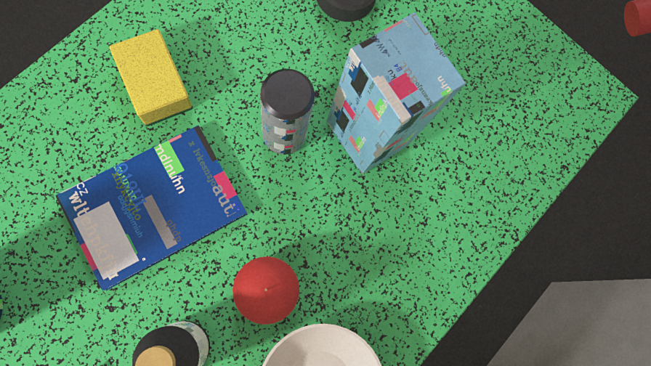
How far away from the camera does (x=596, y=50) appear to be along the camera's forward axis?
5.001 feet

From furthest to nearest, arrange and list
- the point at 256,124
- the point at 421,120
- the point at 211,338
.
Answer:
1. the point at 256,124
2. the point at 211,338
3. the point at 421,120

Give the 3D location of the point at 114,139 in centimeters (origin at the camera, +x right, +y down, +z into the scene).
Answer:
(-24.8, -5.1, 59.3)

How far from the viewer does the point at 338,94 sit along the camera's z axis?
20.90 inches

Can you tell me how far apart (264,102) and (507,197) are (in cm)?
33.5

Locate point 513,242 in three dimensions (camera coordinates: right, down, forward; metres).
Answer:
(0.230, 0.074, 0.619)

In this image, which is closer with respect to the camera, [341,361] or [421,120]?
[421,120]

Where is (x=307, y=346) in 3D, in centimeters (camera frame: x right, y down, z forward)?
(-2.0, 18.0, 55.8)

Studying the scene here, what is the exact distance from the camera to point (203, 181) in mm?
580

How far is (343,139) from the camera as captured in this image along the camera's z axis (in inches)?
23.76

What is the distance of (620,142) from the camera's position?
1.467m

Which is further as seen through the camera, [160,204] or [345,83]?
[160,204]

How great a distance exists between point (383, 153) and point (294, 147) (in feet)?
0.347

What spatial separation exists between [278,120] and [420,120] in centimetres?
13.7

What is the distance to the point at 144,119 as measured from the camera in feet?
1.893

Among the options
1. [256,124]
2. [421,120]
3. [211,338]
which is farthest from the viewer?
[256,124]

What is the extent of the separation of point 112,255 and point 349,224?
0.268 metres

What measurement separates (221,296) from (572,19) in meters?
1.448

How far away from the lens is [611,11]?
1.559 meters

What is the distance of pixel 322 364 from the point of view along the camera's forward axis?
56.1cm

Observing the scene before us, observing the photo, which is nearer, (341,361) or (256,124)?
(341,361)

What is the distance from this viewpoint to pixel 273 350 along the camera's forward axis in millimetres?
527

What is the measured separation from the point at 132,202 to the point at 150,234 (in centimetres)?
4.2
